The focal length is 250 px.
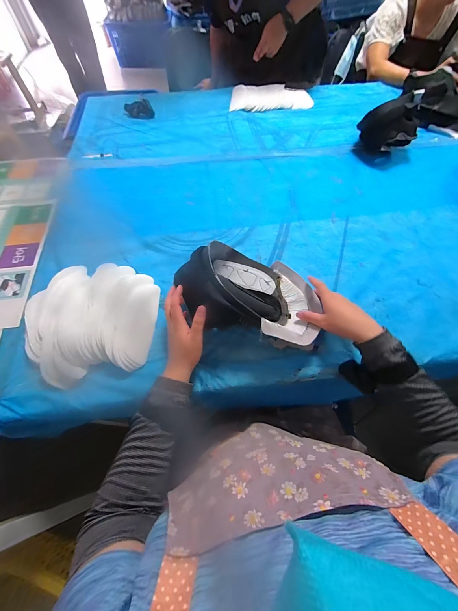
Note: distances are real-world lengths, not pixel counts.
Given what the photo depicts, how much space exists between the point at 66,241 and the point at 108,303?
0.894 ft

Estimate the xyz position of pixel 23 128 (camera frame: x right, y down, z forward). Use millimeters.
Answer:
(-1490, -1282, 1762)

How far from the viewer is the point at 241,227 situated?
65.5cm

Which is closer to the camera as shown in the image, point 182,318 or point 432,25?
point 182,318

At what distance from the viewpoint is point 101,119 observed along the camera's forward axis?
36.37 inches

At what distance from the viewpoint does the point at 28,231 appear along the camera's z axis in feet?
2.119

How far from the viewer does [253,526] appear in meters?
0.234

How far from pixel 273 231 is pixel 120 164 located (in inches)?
21.82

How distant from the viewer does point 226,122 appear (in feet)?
2.968

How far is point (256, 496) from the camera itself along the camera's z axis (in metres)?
0.270

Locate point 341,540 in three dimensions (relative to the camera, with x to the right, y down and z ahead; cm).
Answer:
(9.4, 19.6, 21.1)

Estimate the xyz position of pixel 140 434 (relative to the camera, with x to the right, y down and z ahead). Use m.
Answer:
(-0.136, 0.198, 0.386)

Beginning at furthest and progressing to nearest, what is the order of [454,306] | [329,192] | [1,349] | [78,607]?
[329,192] > [454,306] > [1,349] > [78,607]

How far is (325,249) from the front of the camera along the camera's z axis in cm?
62.6

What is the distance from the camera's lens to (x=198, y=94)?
1.000 meters

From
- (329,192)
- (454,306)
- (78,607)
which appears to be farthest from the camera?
(329,192)

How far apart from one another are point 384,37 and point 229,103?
74.3cm

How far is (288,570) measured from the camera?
0.642ft

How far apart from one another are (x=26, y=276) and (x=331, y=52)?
6.382 feet

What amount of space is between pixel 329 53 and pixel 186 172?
143.9cm

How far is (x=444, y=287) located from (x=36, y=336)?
34.85 inches

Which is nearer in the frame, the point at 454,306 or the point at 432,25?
the point at 454,306

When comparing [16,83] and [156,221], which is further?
[16,83]
